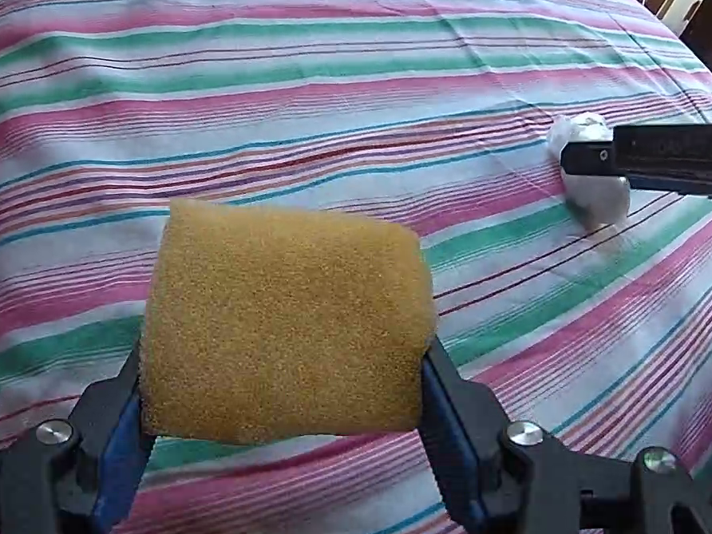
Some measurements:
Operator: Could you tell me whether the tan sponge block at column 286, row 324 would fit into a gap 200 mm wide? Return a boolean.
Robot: true
